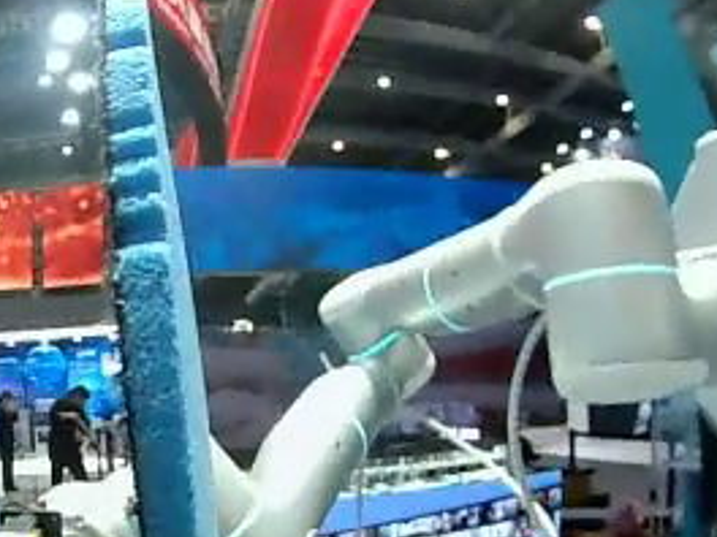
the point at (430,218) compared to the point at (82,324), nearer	the point at (430,218)
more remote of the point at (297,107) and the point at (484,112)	the point at (484,112)
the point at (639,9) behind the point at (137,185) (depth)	2.08m
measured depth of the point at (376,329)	0.72m
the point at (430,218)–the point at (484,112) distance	3.43m
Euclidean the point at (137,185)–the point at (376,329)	0.66m
